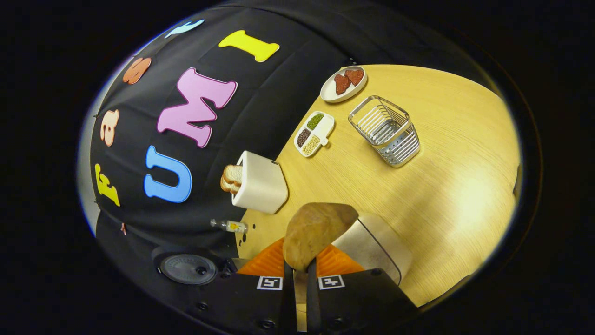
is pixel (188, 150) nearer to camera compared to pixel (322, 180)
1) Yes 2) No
2
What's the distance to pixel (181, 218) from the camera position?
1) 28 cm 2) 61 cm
2
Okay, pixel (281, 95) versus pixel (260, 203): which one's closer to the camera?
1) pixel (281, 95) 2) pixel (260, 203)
2
